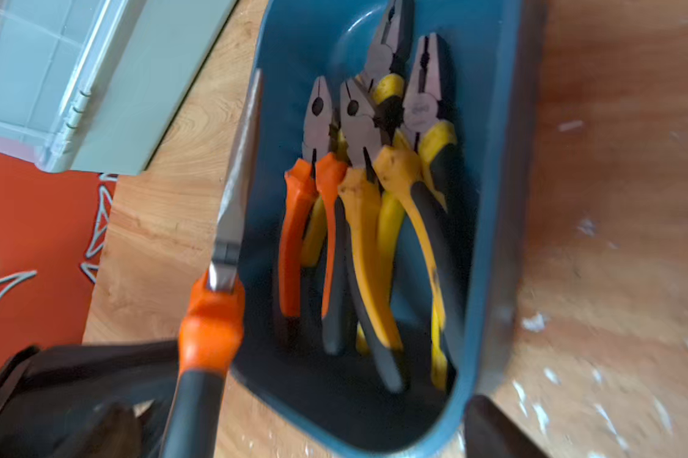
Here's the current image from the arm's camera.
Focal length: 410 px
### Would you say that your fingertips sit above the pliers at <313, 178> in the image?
no

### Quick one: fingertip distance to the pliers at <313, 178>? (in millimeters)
174 mm

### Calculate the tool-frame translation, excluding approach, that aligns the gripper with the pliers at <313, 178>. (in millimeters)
right 9 mm, then down 23 mm

